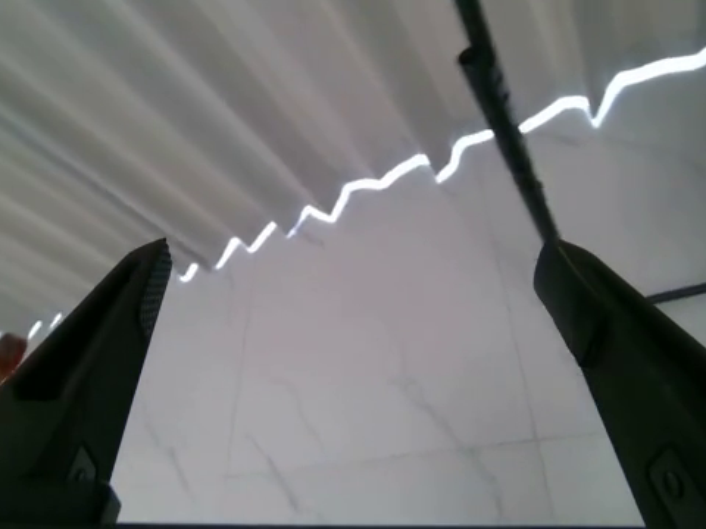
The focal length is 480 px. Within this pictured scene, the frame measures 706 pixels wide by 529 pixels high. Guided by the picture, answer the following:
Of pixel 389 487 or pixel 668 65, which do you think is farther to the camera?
pixel 668 65

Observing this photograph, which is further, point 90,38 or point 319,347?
point 319,347

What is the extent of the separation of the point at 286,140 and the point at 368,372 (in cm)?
68.9

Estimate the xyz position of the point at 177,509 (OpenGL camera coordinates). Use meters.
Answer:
(-0.491, -0.684, -1.277)

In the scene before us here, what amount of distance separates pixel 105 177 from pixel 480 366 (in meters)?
1.182

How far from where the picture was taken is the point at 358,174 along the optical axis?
1.500 metres

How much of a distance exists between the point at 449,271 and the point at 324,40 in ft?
2.119

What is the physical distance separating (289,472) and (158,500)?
1.513 feet

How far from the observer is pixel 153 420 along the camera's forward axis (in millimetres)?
1503

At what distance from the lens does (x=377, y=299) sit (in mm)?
1317

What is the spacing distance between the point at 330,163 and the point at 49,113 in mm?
788

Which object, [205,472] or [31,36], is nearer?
[31,36]

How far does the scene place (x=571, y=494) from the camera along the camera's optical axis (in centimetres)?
88.1

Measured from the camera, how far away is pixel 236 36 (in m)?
1.096

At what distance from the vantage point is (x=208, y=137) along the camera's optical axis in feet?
4.267

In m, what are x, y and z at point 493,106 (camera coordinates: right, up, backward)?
(0.140, 0.160, -0.492)

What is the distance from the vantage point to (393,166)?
4.849 feet

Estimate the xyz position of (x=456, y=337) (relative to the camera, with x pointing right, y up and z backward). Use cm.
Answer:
(24.1, -17.2, -114.8)

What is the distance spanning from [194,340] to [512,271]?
3.460ft

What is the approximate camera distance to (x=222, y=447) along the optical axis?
4.298 feet

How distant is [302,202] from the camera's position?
156.7cm
